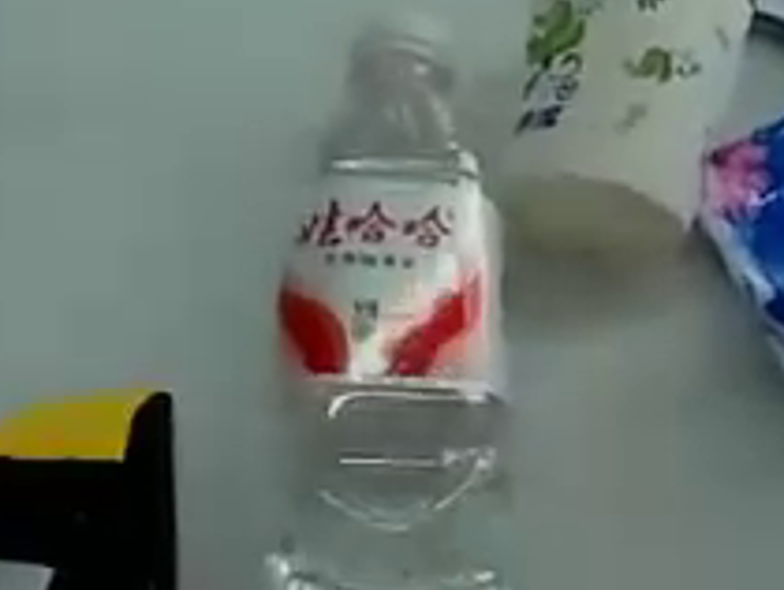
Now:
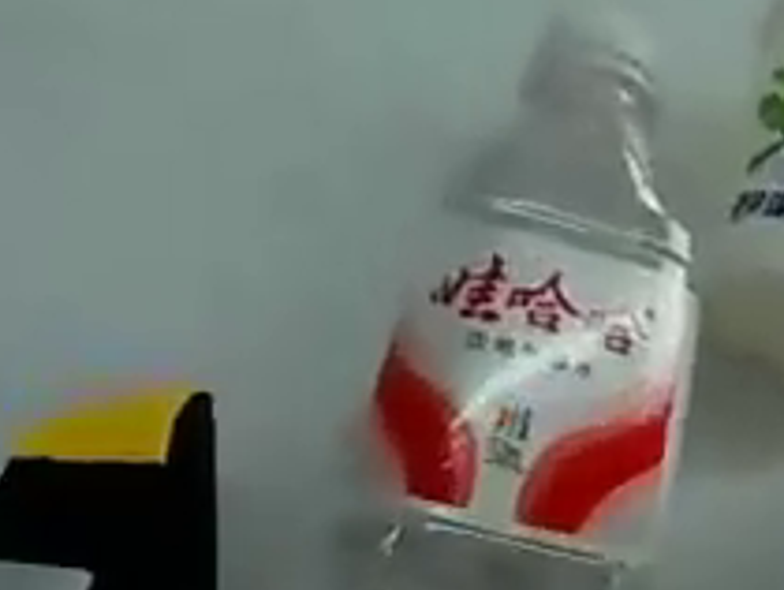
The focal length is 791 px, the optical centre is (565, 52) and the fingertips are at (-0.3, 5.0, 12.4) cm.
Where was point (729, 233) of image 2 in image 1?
[513, 147]
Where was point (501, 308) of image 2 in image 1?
[342, 233]
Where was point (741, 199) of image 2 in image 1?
[521, 119]
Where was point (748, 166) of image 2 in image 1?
[524, 93]
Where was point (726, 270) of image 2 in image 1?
[514, 177]
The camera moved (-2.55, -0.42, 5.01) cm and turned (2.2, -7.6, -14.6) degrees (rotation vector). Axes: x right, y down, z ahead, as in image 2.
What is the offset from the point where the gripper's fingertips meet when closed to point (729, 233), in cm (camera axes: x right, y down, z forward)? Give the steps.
In image 1: (513, 147)
Lens distortion: small
Corrected for the turn = (513, 147) rotated by (-2.2, 7.6, 14.6) degrees = (591, 175)
Shift in x = 591 - 729 = -138 px
Pixels from centre = 591 - 565 = 26 px
Depth = (focal length * move right - pixels from centre * move ahead) / shift = (791 * (-2.55) - 26 * 5.01) / (-138) = (-2017.05 - 130.26) / (-138) = -2147.31 / (-138) = 15.6 cm
Right of the camera: about 3.4 cm
Down from the camera: about 3.7 cm
From the fingertips = (right, down, depth) - fingertips = (3.4, 3.7, 15.6) - (-0.3, 5.0, 12.4) = (3.7, -1.3, 3.2) cm
Between the fingers? no
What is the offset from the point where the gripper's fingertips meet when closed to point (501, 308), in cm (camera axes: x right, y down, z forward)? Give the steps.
In image 1: (342, 233)
Lens distortion: small
Corrected for the turn = (342, 233) rotated by (-2.2, 7.6, 14.6) degrees = (409, 211)
Shift in y = 211 - 308 = -97 px
Pixels from centre = 211 - 52 = 159 px
Depth = (focal length * move down - pixels from centre * move ahead) / shift = (791 * (-0.42) - 159 * 5.01) / (-97) = (-332.22 - 796.59) / (-97) = -1128.81 / (-97) = 11.6 cm
Right of the camera: about -1.0 cm
Down from the camera: about 3.9 cm
From the fingertips = (right, down, depth) - fingertips = (-1.0, 3.9, 11.6) - (-0.3, 5.0, 12.4) = (-0.7, -1.1, -0.8) cm
Between the fingers? maybe
